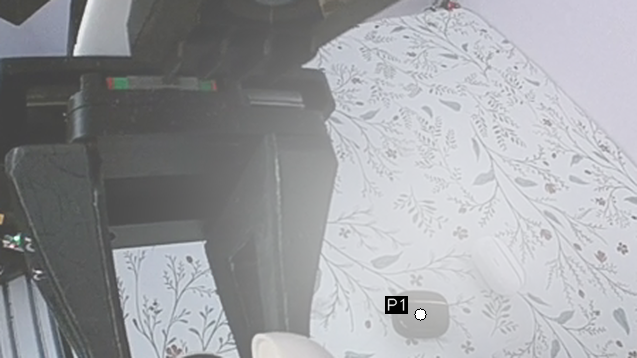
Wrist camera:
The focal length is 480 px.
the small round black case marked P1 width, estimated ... 5.4 cm
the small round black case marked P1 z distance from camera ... 42.8 cm
